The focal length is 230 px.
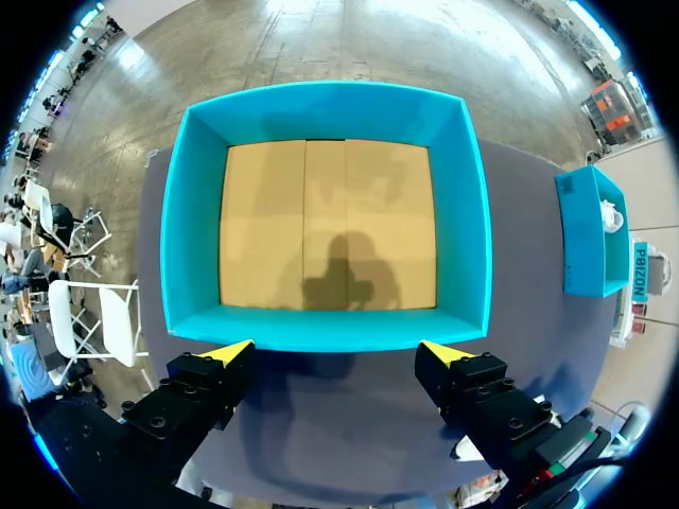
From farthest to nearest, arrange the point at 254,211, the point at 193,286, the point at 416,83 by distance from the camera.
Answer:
the point at 416,83 → the point at 254,211 → the point at 193,286

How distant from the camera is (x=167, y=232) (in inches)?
8.12

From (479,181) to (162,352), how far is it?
0.619 meters

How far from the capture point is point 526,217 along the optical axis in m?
0.345

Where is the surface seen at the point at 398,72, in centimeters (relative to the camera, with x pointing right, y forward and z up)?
(42.6, 112.6, 131.8)

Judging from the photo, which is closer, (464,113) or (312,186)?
(464,113)

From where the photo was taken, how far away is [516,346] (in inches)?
13.60

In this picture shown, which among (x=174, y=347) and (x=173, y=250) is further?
(x=174, y=347)

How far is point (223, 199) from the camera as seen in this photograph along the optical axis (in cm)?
33.6

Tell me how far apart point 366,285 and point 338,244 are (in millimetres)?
75

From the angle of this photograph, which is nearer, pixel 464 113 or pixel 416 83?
pixel 464 113

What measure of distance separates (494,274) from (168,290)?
1.674 ft

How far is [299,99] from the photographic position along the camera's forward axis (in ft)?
0.759

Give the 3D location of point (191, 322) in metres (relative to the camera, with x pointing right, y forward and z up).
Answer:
(-0.183, 0.230, -0.079)

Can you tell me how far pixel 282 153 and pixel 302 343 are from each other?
29.5 cm

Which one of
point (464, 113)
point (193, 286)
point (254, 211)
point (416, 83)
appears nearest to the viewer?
point (464, 113)

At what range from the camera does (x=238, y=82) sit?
43.89 inches

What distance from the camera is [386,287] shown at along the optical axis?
1.110 feet

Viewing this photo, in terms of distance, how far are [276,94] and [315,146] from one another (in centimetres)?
12.6

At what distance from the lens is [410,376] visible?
1.126 ft

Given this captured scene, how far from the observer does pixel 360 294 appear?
13.31 inches

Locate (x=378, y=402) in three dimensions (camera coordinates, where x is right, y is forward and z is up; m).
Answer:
(0.073, 0.343, -0.258)

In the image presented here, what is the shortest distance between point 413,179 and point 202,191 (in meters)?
0.331
